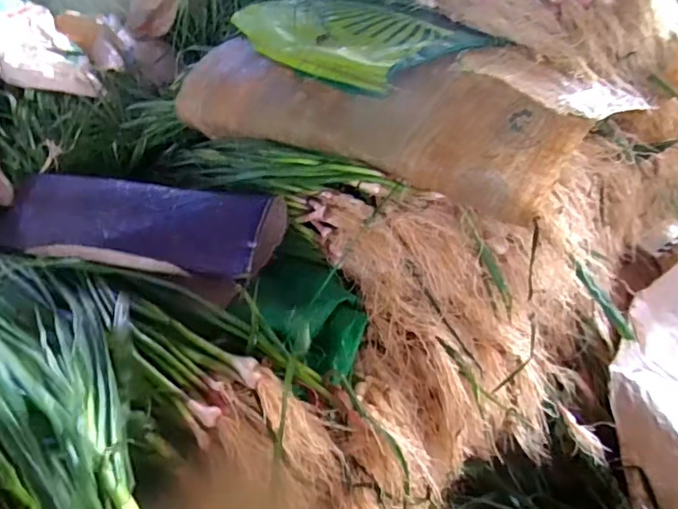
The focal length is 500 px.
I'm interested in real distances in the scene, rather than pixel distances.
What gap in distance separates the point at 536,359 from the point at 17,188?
904 millimetres

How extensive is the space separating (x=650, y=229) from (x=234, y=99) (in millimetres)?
704

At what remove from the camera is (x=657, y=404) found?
2.341 feet

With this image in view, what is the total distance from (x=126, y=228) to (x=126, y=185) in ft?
0.34

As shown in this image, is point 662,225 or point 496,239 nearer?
point 496,239

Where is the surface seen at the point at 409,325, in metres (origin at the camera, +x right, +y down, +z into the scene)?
(0.076, 0.076, 0.538)

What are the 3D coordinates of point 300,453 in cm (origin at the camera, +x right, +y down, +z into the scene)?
(-3.5, 18.1, 45.7)

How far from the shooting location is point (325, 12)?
26.46 inches

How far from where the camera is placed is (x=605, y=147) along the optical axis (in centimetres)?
52.1

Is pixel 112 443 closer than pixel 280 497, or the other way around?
pixel 112 443

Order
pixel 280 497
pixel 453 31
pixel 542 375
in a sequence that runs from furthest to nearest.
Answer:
1. pixel 542 375
2. pixel 453 31
3. pixel 280 497

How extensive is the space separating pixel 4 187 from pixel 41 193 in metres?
0.16

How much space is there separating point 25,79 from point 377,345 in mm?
826

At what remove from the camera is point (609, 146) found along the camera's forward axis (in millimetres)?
521

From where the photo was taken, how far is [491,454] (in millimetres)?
718

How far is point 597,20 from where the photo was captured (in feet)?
1.78

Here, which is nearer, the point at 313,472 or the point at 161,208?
the point at 313,472

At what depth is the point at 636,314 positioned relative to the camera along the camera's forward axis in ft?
2.59

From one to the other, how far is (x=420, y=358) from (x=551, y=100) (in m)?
0.29

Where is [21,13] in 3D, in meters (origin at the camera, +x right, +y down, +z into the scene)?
(-0.720, -0.547, 1.092)

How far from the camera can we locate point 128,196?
64.7cm

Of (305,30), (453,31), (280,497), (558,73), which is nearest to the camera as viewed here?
(280,497)

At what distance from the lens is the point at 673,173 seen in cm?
72.5
